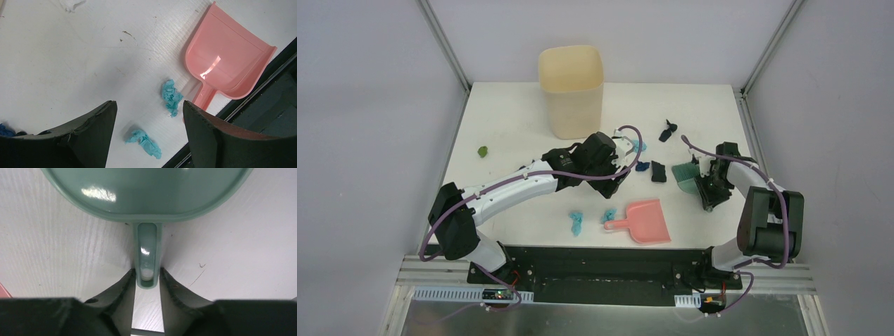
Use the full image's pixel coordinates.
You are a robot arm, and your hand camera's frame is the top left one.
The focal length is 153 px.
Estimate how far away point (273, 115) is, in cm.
30.7
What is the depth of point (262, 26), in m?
0.272
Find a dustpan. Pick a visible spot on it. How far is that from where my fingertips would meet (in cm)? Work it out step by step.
Where the fingertips would meet: pixel (149, 104), depth ~ 14.9 cm
Dustpan: pixel (227, 63), depth ~ 28.3 cm
Ahead = object depth - fingertip depth = 28.3 - 14.9 = 13.4 cm
Right of the fingertips ~ 14.6 cm
Down from the fingertips ~ -6.0 cm
Total distance = sqrt(ahead**2 + right**2 + down**2) = sqrt(13.4**2 + 14.6**2 + (-6.0)**2) = 20.7 cm
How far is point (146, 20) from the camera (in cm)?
26.5
